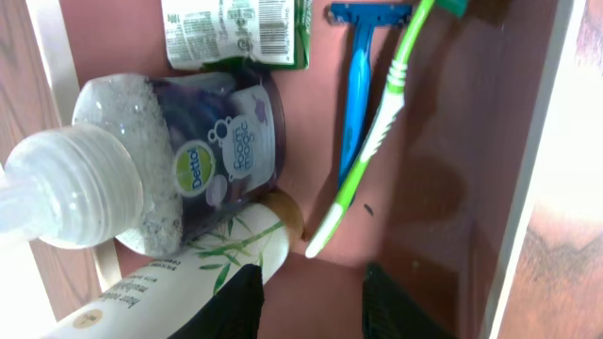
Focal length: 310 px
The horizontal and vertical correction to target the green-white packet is 4.2 centimetres to the left and 6.7 centimetres up.
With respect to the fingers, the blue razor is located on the right.
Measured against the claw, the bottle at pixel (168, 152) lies left.
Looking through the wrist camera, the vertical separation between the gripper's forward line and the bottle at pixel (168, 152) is 2.7 centimetres up.
